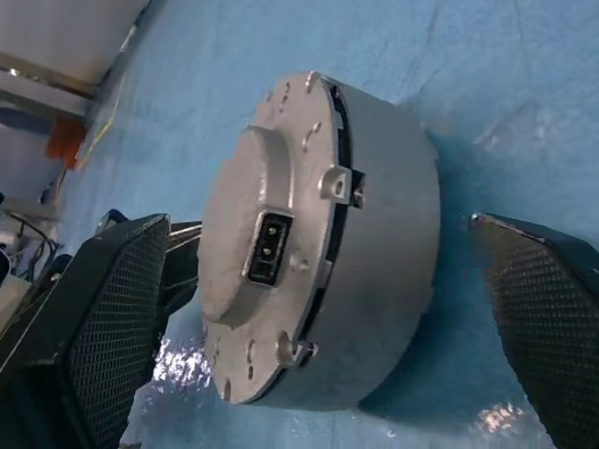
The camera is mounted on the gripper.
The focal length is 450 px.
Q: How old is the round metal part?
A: Can't tell from the photo.
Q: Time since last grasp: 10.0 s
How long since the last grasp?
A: The last grasp was 10.0 s ago.
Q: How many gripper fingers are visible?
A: Two gripper fingers.
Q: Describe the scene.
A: A round silver-grey metal part with a black connector on its face rests on a blue surface. Dark, textured gripper fingers are on either side of it. Some blurry items, including something orange, are in the background at the upper left.
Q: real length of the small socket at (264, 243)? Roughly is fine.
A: Maybe 17 mm.
